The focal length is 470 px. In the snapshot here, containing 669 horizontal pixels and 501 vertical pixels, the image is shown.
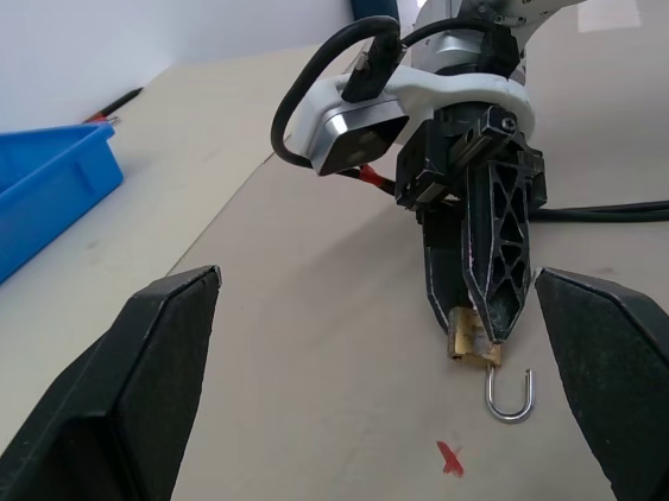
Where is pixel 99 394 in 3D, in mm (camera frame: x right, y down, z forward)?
(-30, 19, 60)

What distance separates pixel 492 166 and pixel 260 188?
0.24 meters

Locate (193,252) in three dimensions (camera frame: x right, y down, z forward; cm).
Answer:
(-10.6, 0.2, 35.4)

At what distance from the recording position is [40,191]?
40.9 centimetres

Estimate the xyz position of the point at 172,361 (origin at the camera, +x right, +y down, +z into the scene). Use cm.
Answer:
(-2.6, 1.8, 7.5)

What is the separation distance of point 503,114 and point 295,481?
17.2cm

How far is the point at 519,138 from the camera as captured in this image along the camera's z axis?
0.20 m

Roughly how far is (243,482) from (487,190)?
158 mm

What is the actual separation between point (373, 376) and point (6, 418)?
22.2 cm

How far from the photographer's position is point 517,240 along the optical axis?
19.2 cm

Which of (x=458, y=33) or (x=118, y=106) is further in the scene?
(x=118, y=106)

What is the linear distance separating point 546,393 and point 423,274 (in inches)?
3.66

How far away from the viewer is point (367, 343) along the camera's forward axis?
0.23 meters

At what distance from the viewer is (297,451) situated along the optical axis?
19.7 cm

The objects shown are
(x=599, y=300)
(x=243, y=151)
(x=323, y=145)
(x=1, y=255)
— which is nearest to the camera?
(x=599, y=300)

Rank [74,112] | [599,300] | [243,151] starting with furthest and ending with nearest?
[74,112] → [243,151] → [599,300]

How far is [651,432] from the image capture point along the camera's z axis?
0.217ft

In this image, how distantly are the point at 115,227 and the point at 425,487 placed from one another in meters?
0.36

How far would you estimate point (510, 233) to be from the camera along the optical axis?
0.20 m

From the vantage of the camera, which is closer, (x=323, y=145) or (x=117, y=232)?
(x=323, y=145)

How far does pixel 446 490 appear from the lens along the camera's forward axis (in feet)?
0.55

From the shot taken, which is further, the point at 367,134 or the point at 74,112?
the point at 74,112

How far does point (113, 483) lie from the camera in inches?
2.48
